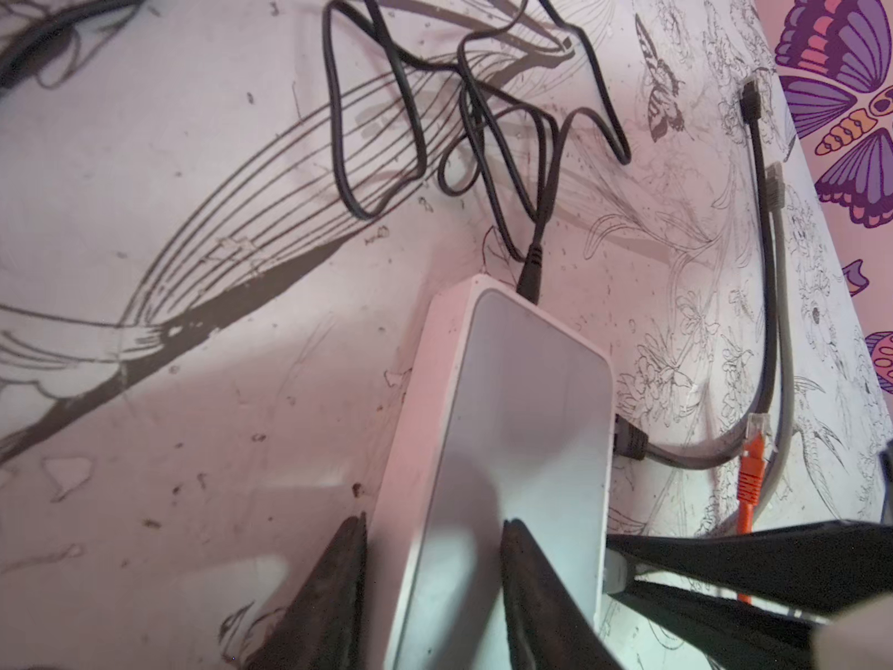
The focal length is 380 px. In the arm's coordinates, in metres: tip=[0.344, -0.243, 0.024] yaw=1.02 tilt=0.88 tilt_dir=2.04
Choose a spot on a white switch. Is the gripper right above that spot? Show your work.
White switch: pixel (533, 406)
Spot straight below the gripper: (429, 545)
Offset right in the picture ≈ 0.028 m
Offset up in the picture ≈ 0.033 m
Picture right, in the arm's axes = (cos(yaw), sin(yaw)) = (cos(1.02), sin(1.02)) = (0.523, 0.852)
Picture up, in the arm's axes = (-sin(yaw), cos(yaw)) = (-0.852, 0.523)
Move = offset right × picture right + offset up × picture up = 0.028 × (0.523, 0.852) + 0.033 × (-0.852, 0.523) = (-0.013, 0.041) m
Goal = tip + move = (0.344, -0.243) + (-0.013, 0.041) = (0.331, -0.202) m
Length of the move = √((-0.013)² + 0.041²) = 0.043 m
Lined up (within 0.02 m)? 0.043 ≥ 0.02, so no
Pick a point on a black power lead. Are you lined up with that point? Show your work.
Black power lead: pixel (529, 273)
Spot straight below the gripper: (429, 545)
Offset right in the picture ≈ 0.047 m
Offset up in the picture ≈ 0.079 m
Picture right, in the arm's axes = (cos(yaw), sin(yaw)) = (cos(1.02), sin(1.02)) = (0.523, 0.852)
Picture up, in the arm's axes = (-sin(yaw), cos(yaw)) = (-0.852, 0.523)
Move = offset right × picture right + offset up × picture up = 0.047 × (0.523, 0.852) + 0.079 × (-0.852, 0.523) = (-0.043, 0.081) m
Goal = tip + move = (0.344, -0.243) + (-0.043, 0.081) = (0.301, -0.162) m
Length of the move = √((-0.043)² + 0.081²) = 0.092 m
Lined up (within 0.02 m)? 0.092 ≥ 0.02, so no
